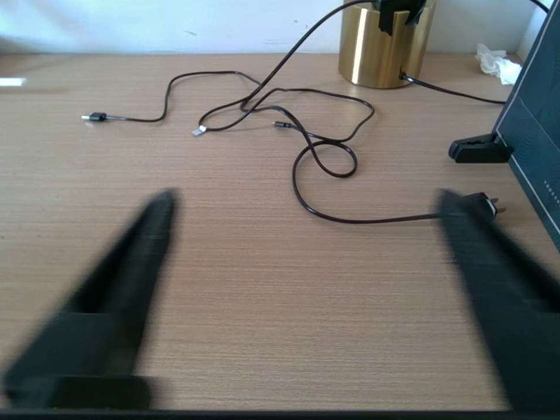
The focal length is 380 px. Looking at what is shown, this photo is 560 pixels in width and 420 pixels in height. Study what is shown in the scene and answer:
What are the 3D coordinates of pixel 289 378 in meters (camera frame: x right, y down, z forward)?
(0.007, 0.122, 0.270)

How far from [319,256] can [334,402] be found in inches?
4.94

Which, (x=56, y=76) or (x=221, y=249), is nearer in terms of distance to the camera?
(x=221, y=249)

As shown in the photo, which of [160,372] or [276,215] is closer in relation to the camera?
[160,372]

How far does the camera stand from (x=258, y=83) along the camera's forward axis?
0.56 m

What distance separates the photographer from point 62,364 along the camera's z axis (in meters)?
0.07

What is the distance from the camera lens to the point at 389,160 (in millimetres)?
439

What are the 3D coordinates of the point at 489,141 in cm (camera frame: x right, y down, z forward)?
(24.5, -8.0, 43.8)

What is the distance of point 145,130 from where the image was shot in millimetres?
484

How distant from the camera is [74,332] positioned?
70 millimetres

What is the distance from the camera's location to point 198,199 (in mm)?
398

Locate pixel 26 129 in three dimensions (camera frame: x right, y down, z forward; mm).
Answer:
(-333, -106, 490)

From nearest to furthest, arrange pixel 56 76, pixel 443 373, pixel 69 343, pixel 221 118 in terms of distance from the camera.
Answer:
pixel 69 343
pixel 443 373
pixel 221 118
pixel 56 76

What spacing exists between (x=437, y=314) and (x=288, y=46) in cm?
49.2

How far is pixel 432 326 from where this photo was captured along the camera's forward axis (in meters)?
0.30

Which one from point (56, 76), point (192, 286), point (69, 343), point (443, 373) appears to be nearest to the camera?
point (69, 343)

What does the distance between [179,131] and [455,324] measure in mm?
377

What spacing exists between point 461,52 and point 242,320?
1.886 ft

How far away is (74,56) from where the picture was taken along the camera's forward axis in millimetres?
630

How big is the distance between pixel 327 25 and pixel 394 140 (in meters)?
0.26

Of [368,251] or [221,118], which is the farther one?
[221,118]

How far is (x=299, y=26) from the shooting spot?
602 millimetres

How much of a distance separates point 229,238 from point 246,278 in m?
0.05
